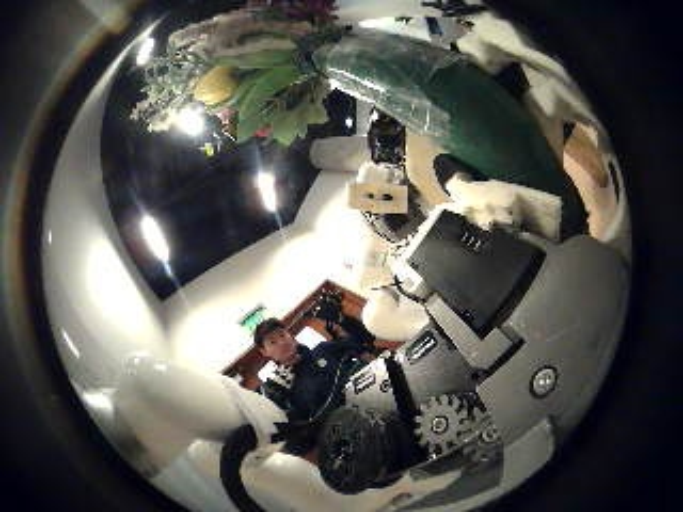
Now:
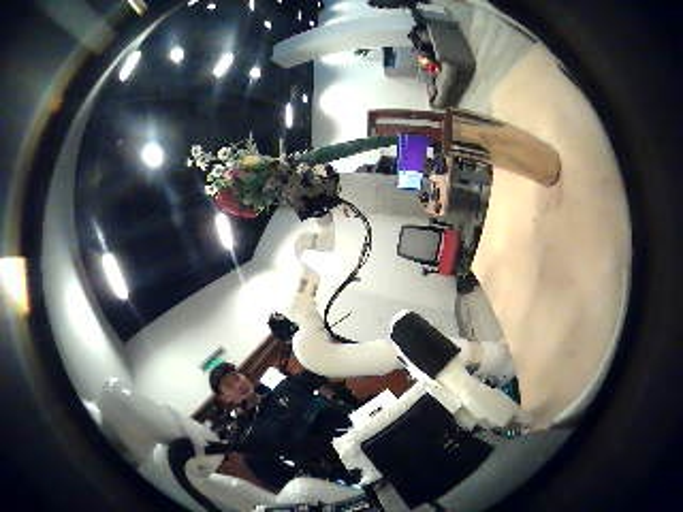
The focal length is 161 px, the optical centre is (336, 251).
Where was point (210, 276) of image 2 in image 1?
[252, 237]
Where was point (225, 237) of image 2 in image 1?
[268, 200]
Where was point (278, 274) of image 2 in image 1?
[320, 237]
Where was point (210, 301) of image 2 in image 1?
[252, 261]
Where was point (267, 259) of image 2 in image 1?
[310, 222]
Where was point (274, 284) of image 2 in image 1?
[315, 247]
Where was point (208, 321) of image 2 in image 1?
[249, 279]
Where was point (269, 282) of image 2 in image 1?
[311, 245]
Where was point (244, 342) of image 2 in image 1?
[284, 300]
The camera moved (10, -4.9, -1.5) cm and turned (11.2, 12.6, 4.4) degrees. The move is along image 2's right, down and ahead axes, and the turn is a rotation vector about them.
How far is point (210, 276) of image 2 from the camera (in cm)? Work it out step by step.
In image 1: (252, 237)
Lens distortion: too large to triangulate
Estimated depth ≈ 203.5 cm
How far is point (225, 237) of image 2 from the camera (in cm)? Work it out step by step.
In image 1: (268, 200)
Lens distortion: too large to triangulate
Estimated depth ≈ 210.9 cm
